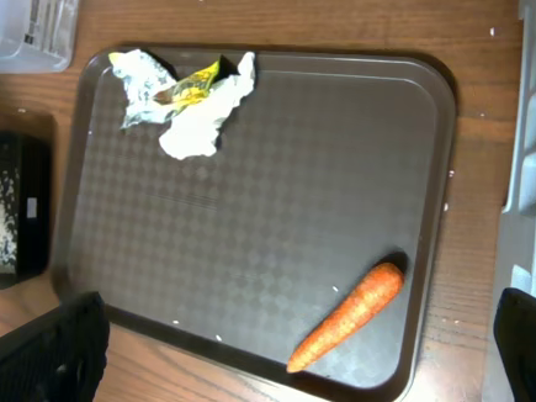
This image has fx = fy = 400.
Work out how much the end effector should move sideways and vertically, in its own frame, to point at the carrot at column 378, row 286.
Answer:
2.7 in right / 5.5 in down
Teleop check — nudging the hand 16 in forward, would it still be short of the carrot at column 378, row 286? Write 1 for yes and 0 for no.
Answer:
0
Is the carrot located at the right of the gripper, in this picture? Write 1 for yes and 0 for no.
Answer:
1
